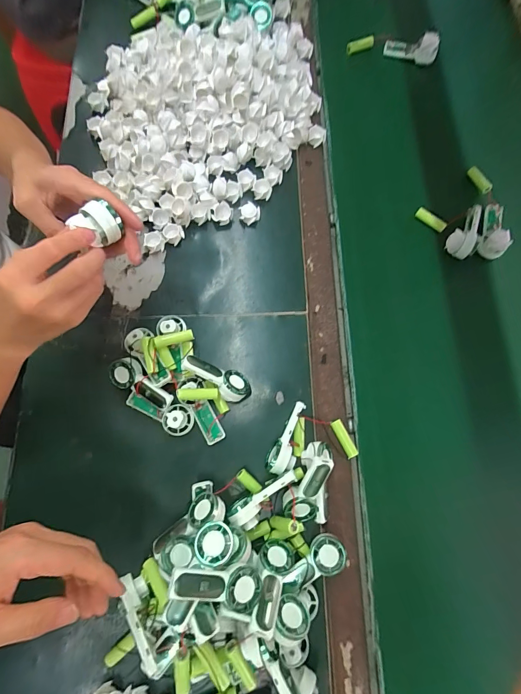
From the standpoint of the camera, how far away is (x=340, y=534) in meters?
0.422

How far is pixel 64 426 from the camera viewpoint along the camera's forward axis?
18.39 inches

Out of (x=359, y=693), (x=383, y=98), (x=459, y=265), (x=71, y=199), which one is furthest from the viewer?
(x=383, y=98)

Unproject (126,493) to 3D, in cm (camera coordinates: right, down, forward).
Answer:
(-17.7, 19.4, 44.5)

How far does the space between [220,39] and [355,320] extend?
0.535 metres

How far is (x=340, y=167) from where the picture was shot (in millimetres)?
863

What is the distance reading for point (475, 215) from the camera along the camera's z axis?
526 millimetres

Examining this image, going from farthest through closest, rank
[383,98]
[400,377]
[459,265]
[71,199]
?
[383,98] → [400,377] → [459,265] → [71,199]

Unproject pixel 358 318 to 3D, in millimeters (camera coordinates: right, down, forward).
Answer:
(176, -50, 604)

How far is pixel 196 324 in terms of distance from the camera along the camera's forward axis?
0.498 metres

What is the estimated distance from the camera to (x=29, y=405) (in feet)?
1.540

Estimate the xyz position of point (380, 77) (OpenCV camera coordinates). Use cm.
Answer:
(24.6, -55.2, 69.2)

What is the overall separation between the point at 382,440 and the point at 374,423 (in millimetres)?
35

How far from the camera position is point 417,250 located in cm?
58.4

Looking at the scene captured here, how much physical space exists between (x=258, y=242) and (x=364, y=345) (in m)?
0.264

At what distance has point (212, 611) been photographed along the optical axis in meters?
0.339

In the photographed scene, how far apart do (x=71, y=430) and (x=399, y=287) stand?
0.564m

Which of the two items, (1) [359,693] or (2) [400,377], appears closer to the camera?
(1) [359,693]

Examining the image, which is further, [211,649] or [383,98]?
[383,98]

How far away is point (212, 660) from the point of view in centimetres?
33.5

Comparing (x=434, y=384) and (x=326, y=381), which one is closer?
(x=326, y=381)

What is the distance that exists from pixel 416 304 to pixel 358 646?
49.2 cm

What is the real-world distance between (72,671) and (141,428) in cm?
28.1
